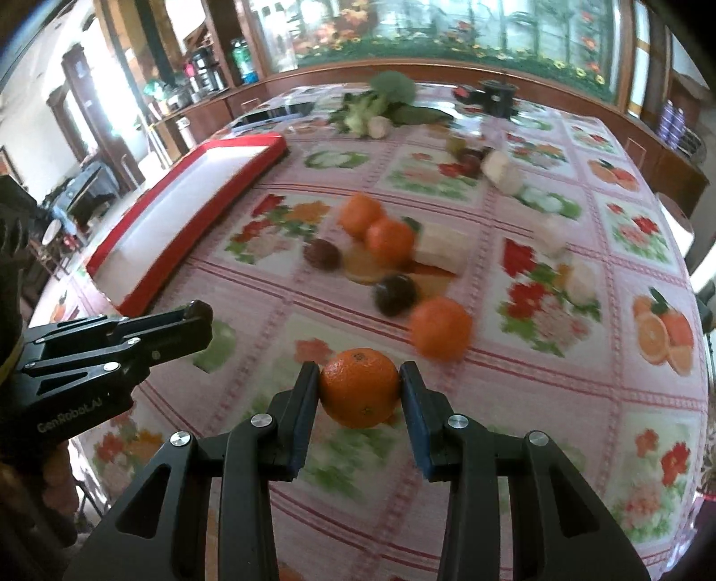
(1) To grasp the dark round fruit at <396, 291>, what opening width is needed? Give it in cm.
Solution: The dark round fruit at <396, 291> measures 2.7cm across.
(2) From where the camera stands, is the tangerine at <359, 386> or the dark round fruit at <396, 291> closer?
Solution: The tangerine at <359, 386> and the dark round fruit at <396, 291> differ in depth, and the closer of them is the tangerine.
